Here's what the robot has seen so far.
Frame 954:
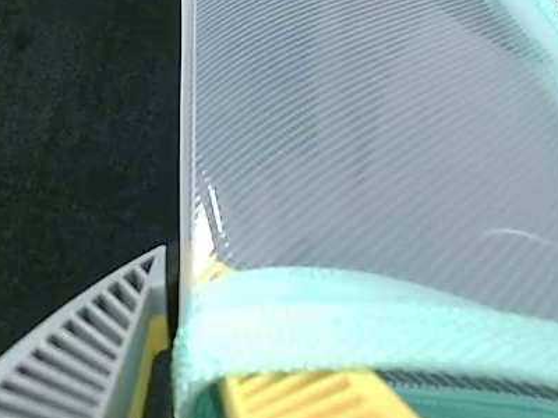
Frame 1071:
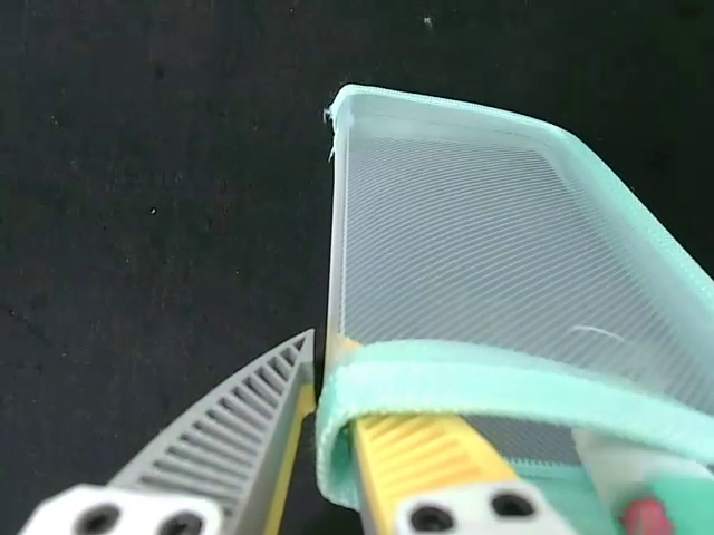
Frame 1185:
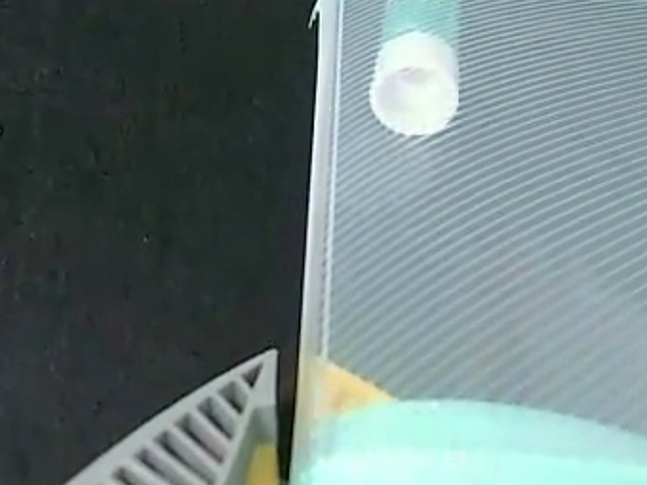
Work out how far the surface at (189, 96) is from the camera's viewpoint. 279 mm
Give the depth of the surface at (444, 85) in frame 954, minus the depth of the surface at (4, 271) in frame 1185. -57 mm
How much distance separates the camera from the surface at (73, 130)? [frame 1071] 279 mm
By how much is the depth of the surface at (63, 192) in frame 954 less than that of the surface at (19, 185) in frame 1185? 43 mm
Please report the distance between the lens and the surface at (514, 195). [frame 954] 204 mm
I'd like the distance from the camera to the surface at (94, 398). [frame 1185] 288 mm
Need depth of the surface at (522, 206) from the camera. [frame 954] 202 mm
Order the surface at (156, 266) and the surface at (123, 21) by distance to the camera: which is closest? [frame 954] The surface at (156, 266)
